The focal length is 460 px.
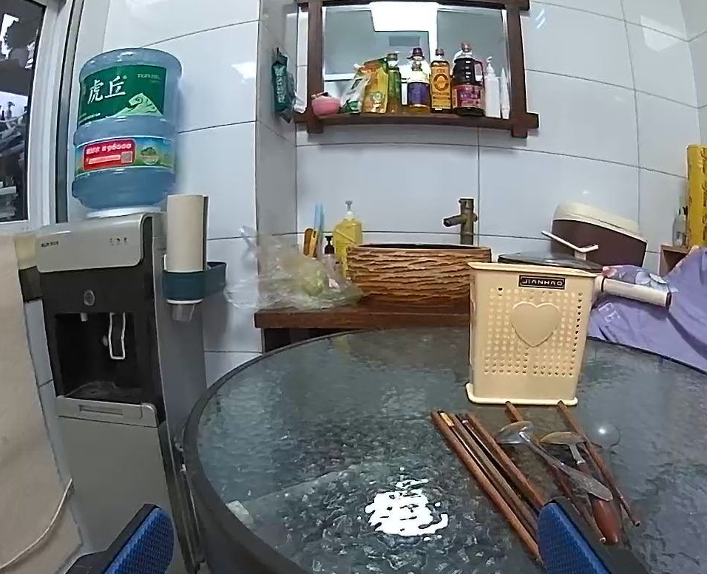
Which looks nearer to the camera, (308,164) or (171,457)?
(171,457)

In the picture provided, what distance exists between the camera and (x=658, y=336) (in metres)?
0.885

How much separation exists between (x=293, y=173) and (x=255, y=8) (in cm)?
57.1

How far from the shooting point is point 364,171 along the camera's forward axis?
4.820ft

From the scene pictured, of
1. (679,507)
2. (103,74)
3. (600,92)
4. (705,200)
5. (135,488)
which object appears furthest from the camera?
(600,92)

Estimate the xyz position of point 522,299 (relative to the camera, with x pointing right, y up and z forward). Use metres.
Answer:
(0.182, -0.009, 0.469)

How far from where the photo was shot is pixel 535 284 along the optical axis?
0.465 m

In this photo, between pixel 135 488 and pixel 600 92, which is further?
pixel 600 92

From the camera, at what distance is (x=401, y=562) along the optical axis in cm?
23.9

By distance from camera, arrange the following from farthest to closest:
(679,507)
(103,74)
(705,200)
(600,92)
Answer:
(600,92) → (705,200) → (103,74) → (679,507)

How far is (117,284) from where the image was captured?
874 mm

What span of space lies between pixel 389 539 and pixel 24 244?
41.06 inches

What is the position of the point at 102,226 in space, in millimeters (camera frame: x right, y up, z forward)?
(-525, 149, 854)

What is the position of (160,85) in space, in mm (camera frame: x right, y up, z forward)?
(-440, 490, 921)

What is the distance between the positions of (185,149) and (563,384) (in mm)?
1045

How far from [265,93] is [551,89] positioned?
36.80 inches

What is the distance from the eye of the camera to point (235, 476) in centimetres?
34.2

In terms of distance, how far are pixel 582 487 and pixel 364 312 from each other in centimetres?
79.4

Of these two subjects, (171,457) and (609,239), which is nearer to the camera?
(171,457)

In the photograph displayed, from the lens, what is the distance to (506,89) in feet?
4.412

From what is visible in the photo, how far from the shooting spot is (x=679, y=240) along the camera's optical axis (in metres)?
1.307

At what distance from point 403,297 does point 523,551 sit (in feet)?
2.825

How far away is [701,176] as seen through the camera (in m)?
1.142
